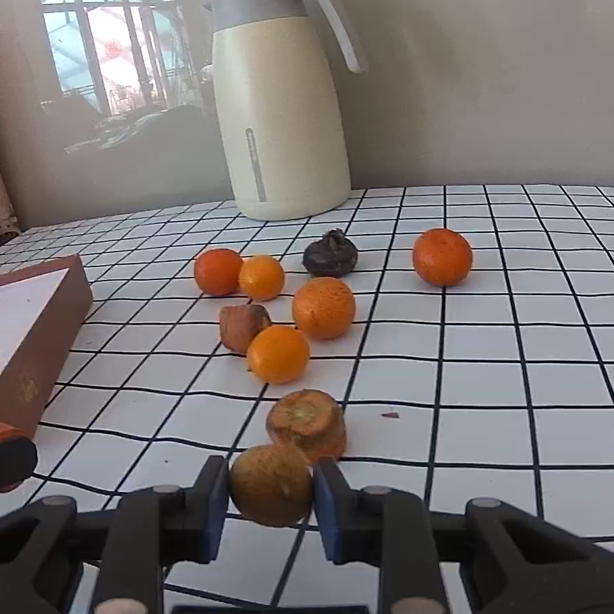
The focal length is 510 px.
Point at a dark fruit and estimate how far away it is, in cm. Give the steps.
Location: (334, 255)
Endpoints: (309, 272), (351, 242)
Apparent size = √((351 - 309)² + (272 - 242)²) = 52 px
Actual size ≈ 4.1 cm
Distance from the camera = focal length × actual size / apparent size = 510 × 4.1 / 52 = 40.2 cm
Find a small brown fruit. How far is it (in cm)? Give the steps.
Location: (270, 480)
Endpoints: (270, 445), (270, 526)
Apparent size = 526 - 445 = 81 px
Actual size ≈ 2.2 cm
Distance from the camera = focal length × actual size / apparent size = 510 × 2.2 / 81 = 13.9 cm
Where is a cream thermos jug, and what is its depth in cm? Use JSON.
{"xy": [277, 106], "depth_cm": 46.8}
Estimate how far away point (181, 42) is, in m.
0.58
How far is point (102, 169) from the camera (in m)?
0.73
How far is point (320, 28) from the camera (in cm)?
49.8
